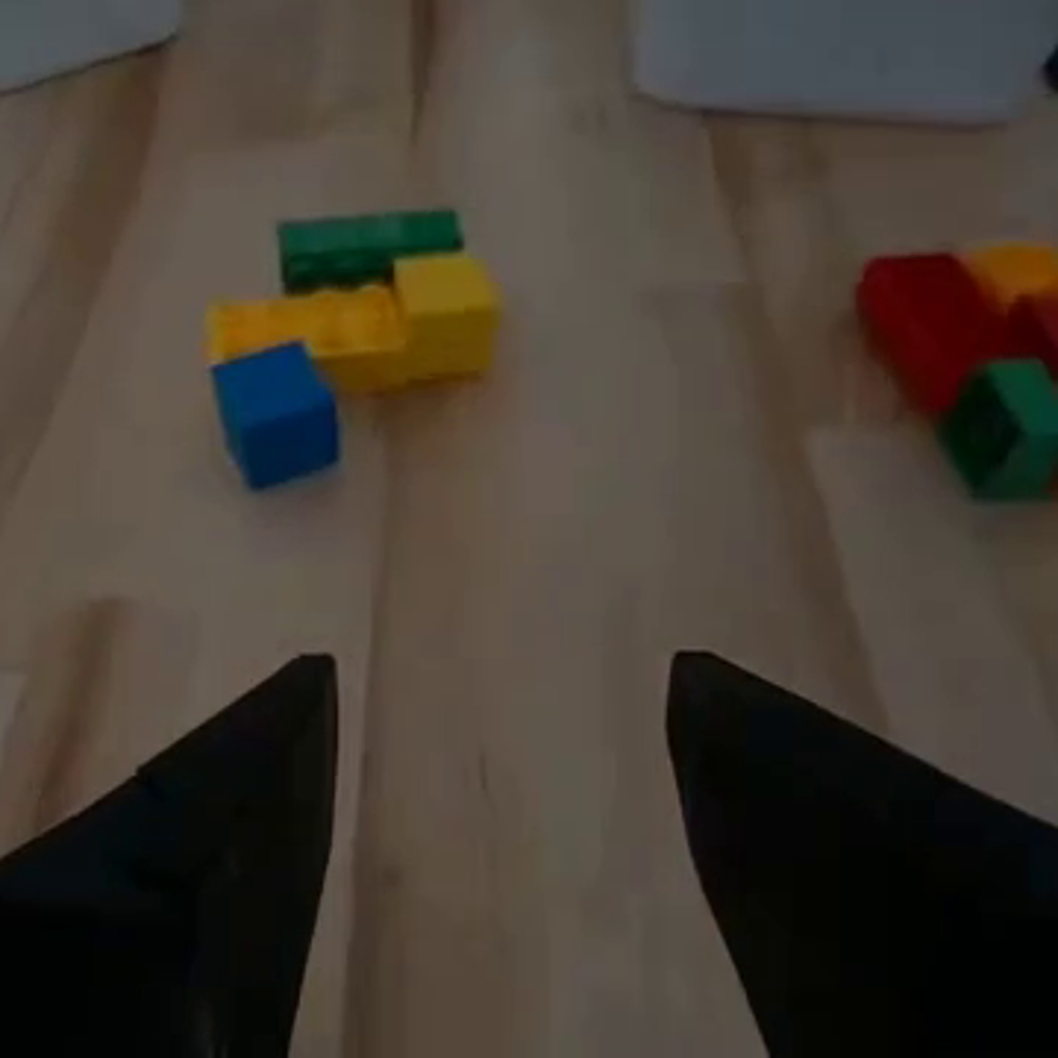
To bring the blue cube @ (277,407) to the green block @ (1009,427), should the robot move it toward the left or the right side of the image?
Right
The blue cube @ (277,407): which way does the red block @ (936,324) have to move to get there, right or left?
Left
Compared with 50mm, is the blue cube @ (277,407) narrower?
Yes
